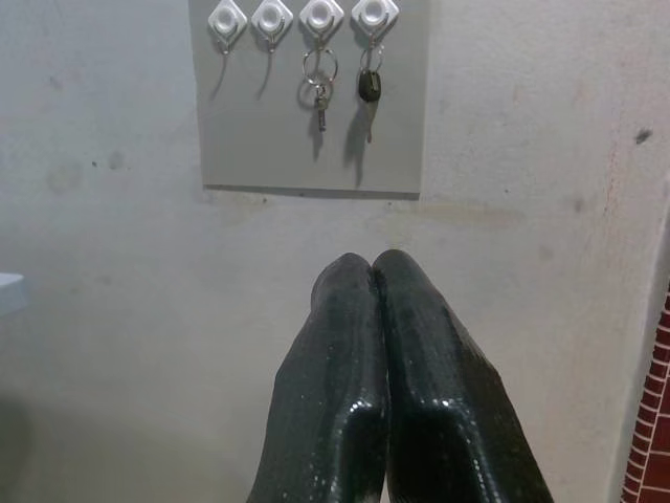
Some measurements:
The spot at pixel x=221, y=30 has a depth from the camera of 51 cm.
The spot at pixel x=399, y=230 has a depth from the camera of 53 cm.
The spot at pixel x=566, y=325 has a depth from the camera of 51 cm.
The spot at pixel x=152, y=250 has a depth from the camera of 64 cm.
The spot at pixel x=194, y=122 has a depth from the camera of 57 cm.
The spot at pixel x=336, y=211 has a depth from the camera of 54 cm.
